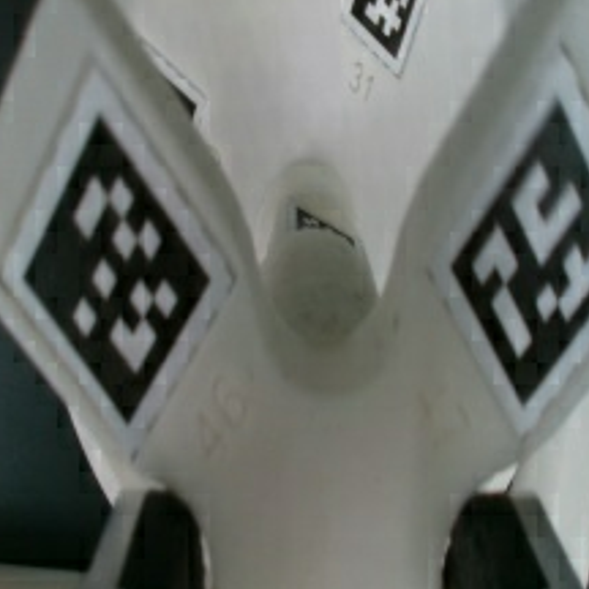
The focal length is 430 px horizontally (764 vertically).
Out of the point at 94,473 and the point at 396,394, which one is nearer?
the point at 396,394

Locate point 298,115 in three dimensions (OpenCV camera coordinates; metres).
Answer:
(0.002, -0.039, 0.166)

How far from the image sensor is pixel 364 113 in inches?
6.54

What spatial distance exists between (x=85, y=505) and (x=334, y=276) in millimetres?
161

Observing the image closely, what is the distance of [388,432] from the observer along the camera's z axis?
0.212ft

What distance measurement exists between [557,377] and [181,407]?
0.054m

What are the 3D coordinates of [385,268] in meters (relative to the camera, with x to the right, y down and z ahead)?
(0.038, -0.006, 0.179)

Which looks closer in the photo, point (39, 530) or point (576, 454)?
point (576, 454)

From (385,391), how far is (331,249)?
4.8cm

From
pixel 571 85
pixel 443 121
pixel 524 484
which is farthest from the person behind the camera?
pixel 524 484

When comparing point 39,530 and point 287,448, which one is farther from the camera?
point 39,530

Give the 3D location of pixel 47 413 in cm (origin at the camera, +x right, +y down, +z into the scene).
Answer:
(-11.0, 3.0, 19.4)

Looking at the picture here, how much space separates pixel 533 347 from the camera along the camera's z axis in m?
0.060

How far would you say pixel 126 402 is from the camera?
63 millimetres

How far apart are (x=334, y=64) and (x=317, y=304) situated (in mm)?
88

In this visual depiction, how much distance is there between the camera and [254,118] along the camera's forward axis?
0.545ft

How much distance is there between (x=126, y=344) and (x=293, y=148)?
0.381ft

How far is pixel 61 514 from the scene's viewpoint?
8.09 inches

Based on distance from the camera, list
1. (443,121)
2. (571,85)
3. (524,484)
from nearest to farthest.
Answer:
1. (571,85)
2. (443,121)
3. (524,484)

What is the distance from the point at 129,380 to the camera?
0.203 feet

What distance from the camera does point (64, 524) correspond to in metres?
0.207

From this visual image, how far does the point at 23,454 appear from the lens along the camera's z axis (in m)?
0.199
